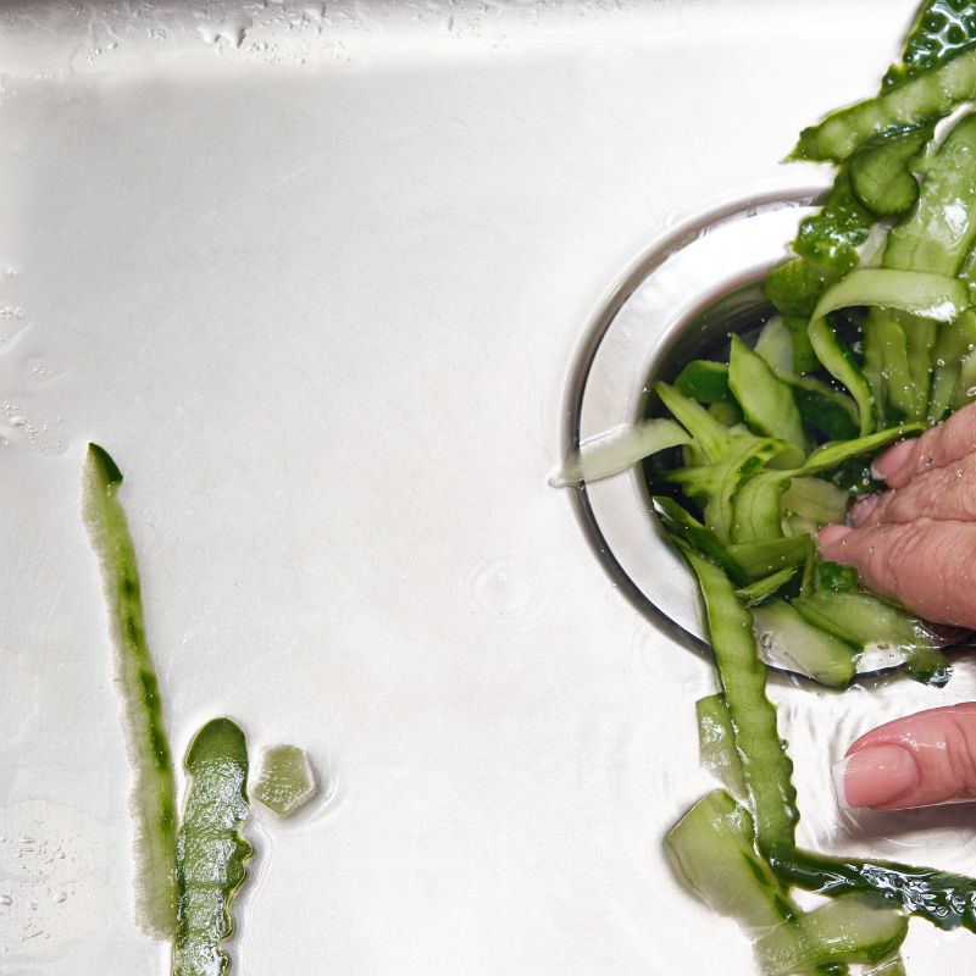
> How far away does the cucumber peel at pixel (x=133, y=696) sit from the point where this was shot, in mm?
Around 407 mm
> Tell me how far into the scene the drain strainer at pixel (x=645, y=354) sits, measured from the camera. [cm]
Around 43.1 cm
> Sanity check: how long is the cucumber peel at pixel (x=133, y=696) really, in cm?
Around 10.8 cm
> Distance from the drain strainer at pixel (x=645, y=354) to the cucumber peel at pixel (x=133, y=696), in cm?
Around 13.8 cm
